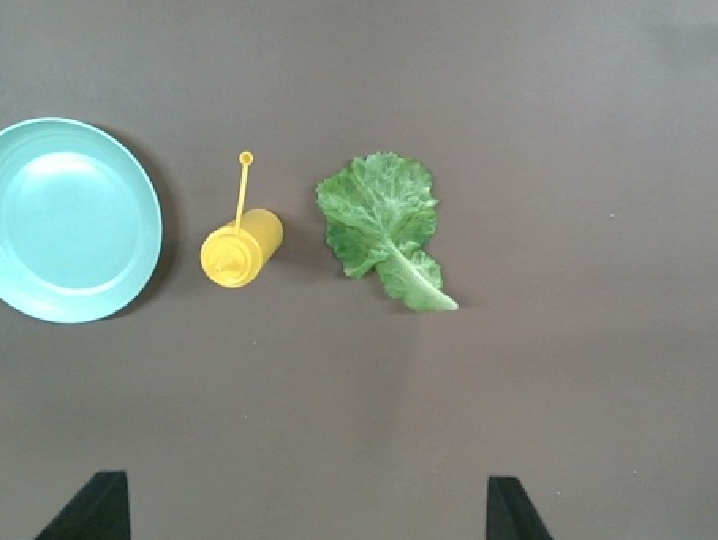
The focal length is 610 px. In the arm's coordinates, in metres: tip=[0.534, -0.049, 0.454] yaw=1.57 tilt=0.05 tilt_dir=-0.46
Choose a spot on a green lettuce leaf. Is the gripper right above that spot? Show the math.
Green lettuce leaf: at (378, 208)
Going straight down, the gripper lands at: (348, 253)
Error right in the image ≈ 0.030 m
Error up in the image ≈ 0.045 m
Image right, in the arm's axes = (cos(yaw), sin(yaw)) = (cos(1.57), sin(1.57)) = (0.001, 1.000)
Image up, in the arm's axes = (-sin(yaw), cos(yaw)) = (-1.000, 0.001)
Move = error right · image right + error up · image up = 0.030 · (0.001, 1.000) + 0.045 · (-1.000, 0.001) = (-0.045, 0.030) m
New position = tip + move = (0.534, -0.049) + (-0.045, 0.030) = (0.489, -0.019) m
Length of the move = √((-0.045)² + 0.030²) = 0.054 m
Lined up (within 0.02 m)? 0.054 ≥ 0.02, so no
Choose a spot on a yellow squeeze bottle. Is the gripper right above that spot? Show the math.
Yellow squeeze bottle: at (239, 249)
Going straight down, the gripper lands at: (348, 253)
Error right in the image ≈ -0.079 m
Error up in the image ≈ 0.024 m
Image right, in the arm's axes = (cos(yaw), sin(yaw)) = (cos(1.57), sin(1.57)) = (0.001, 1.000)
Image up, in the arm's axes = (-sin(yaw), cos(yaw)) = (-1.000, 0.001)
Move = error right · image right + error up · image up = -0.079 · (0.001, 1.000) + 0.024 · (-1.000, 0.001) = (-0.024, -0.079) m
New position = tip + move = (0.534, -0.049) + (-0.024, -0.079) = (0.510, -0.128) m
Length of the move = √((-0.024)² + (-0.079)²) = 0.083 m
Lined up (within 0.02 m)? 0.083 ≥ 0.02, so no
